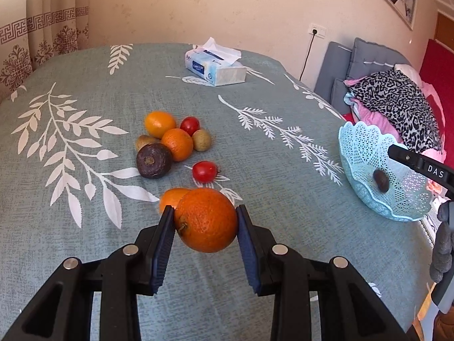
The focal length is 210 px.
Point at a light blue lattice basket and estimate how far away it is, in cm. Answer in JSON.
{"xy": [364, 146], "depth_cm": 31.0}
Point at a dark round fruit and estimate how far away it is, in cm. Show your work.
Location: (154, 158)
Endpoints: (136, 160), (172, 160)
Span in the image = 172 - 136 = 36 px
Physical span ~ 4.1 cm
Depth = focal length * physical span / span in the image = 210 * 4.1 / 36 = 23.9 cm
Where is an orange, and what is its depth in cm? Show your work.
Location: (204, 215)
Endpoints: (174, 220), (237, 220)
Span in the image = 237 - 174 = 63 px
Physical span ~ 3.3 cm
Depth = focal length * physical span / span in the image = 210 * 3.3 / 63 = 11.0 cm
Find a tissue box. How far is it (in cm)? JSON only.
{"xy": [206, 65], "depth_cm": 41.2}
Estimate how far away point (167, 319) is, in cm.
12.4
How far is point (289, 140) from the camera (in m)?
0.33
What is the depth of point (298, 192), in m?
0.24
